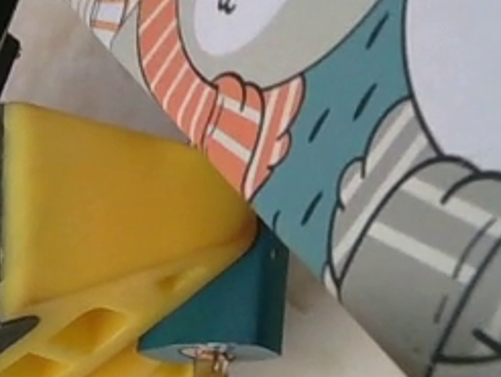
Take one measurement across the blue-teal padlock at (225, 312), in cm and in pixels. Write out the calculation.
Actual size ≈ 1.4 cm
Edge pixels: (202, 288), (268, 357)
Size in pixels = sqrt((268 - 202)^2 + (357 - 288)^2) = 95 px
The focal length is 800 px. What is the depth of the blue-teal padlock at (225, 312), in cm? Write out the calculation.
Depth = focal length * actual size / size in pixels = 800 * 1.4 / 95 = 11.8 cm
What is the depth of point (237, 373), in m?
0.202
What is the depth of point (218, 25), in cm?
9.7
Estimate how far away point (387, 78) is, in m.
0.073
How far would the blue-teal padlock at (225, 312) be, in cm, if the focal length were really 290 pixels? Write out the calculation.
Depth = focal length * actual size / size in pixels = 290 * 1.4 / 95 = 4.3 cm
